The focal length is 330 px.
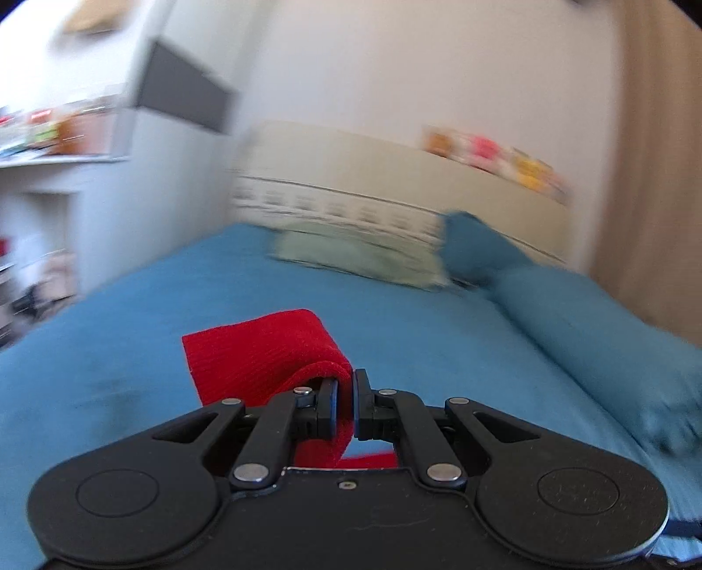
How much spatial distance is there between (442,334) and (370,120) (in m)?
1.258

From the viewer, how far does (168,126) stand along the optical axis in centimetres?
94.4

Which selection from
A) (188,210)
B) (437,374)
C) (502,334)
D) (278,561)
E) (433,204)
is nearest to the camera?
(278,561)

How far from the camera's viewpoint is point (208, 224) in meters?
1.606

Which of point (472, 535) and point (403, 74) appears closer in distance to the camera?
point (472, 535)

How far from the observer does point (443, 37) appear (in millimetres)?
1321

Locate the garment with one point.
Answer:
(263, 351)

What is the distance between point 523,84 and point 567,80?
38.0 cm

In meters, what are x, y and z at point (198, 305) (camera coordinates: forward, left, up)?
(0.660, 0.321, -0.001)

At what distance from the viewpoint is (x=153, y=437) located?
0.225 feet

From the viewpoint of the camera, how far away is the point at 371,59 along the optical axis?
139.6 centimetres

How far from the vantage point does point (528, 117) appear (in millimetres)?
1432

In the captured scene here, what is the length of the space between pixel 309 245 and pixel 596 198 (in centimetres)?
172.3

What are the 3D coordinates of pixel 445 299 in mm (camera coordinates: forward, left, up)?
(1138, -358, 20)

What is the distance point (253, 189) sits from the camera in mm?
1545

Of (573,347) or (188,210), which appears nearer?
(573,347)

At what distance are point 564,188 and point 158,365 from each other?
2.058 m

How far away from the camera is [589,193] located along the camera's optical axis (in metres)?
1.516
